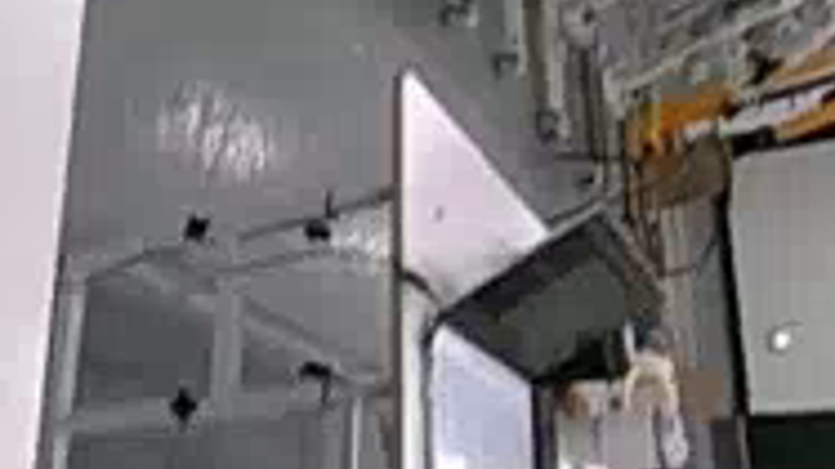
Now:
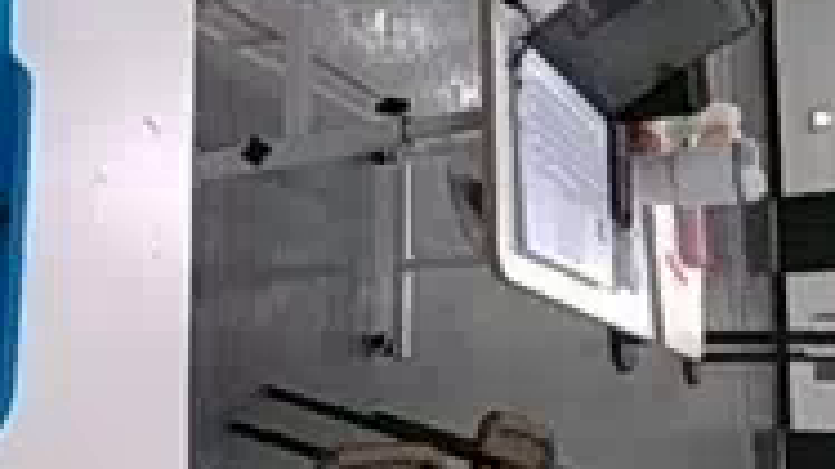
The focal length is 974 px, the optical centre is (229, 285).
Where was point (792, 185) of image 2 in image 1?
[759, 403]
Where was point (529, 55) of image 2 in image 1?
[441, 333]
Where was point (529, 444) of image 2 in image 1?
out of view
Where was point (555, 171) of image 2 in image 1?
[469, 446]
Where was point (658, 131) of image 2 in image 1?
[584, 394]
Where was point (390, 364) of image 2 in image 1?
out of view
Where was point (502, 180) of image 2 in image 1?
[409, 460]
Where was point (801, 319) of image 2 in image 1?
out of view
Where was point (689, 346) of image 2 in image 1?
out of view
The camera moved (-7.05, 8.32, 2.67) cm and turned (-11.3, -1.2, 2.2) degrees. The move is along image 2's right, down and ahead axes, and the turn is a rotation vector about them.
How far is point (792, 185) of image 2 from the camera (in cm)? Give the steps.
Match in image 1: (759, 403)
Lens distortion: small
Without the rotation = (759, 403) rotated by (11.3, 1.2, -2.2) degrees = (785, 189)
Disparity in x = 785 − 792 = -7 px, too small to triangulate
Depth ≈ 908.1 cm
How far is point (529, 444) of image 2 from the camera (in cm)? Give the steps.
Match in image 1: out of view, so can't triangulate
Depth ≈ 185.5 cm
